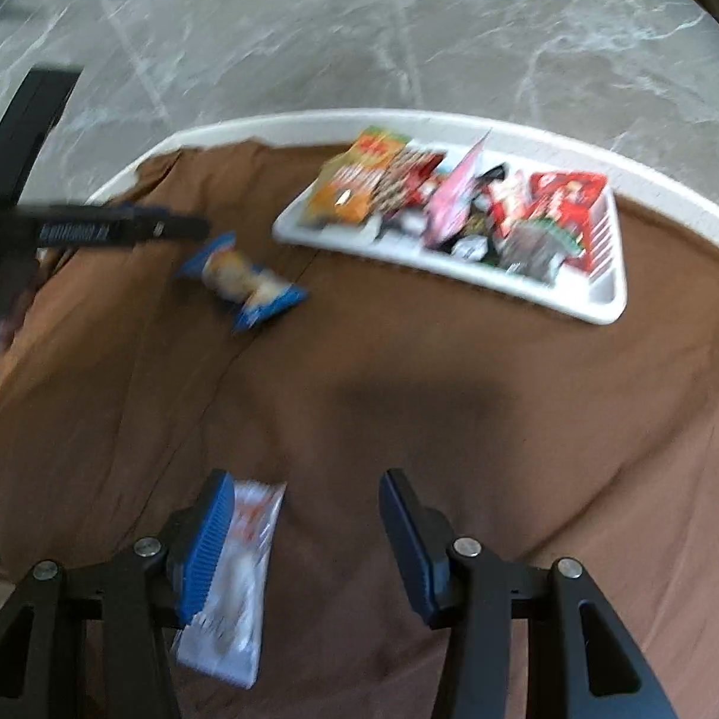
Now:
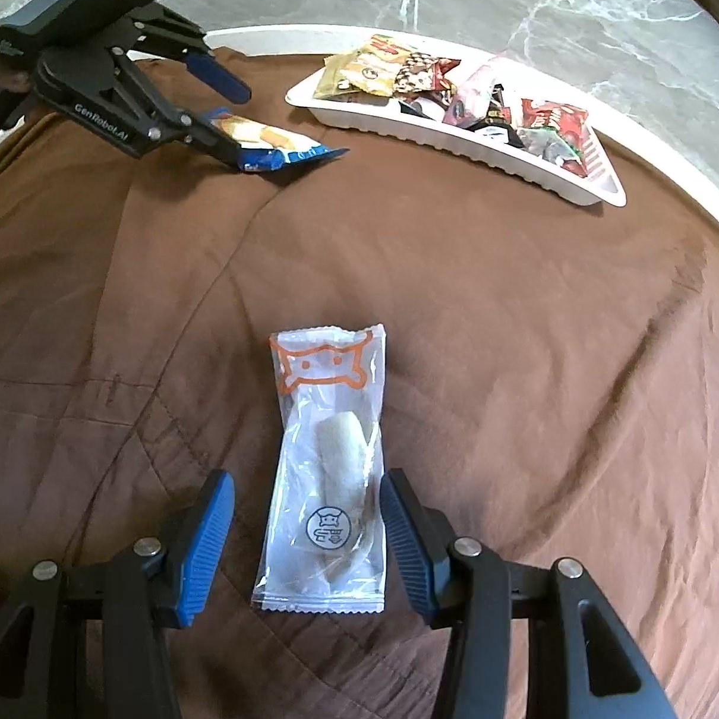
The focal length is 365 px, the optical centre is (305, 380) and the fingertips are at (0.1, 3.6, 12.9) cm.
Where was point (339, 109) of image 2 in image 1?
[315, 241]
